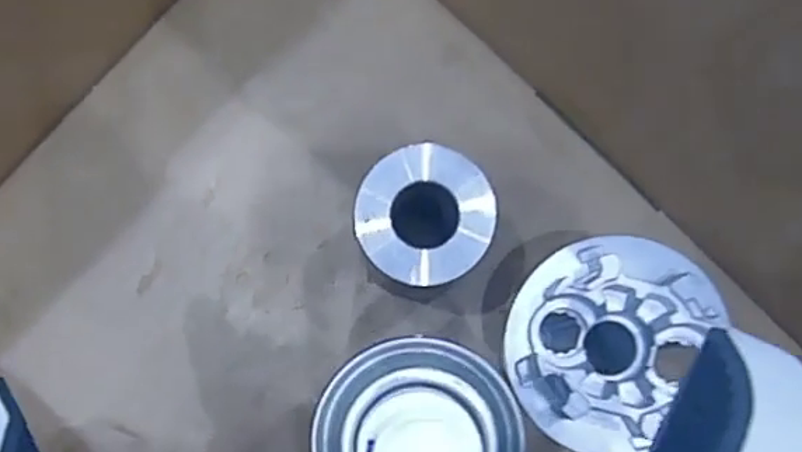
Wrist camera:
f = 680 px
breadth of the small bushing at column 425, row 214 - 3.9 cm
the small bushing at column 425, row 214 depth from viewpoint - 19.3 cm
